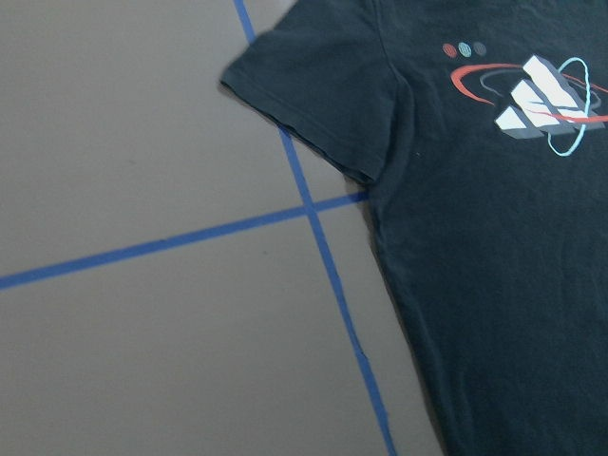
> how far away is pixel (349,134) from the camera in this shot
Close to 17.5 in.
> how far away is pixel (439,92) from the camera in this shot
Close to 19.6 in.
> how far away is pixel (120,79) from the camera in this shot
Close to 15.9 in.
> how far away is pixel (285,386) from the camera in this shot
Close to 14.1 in.
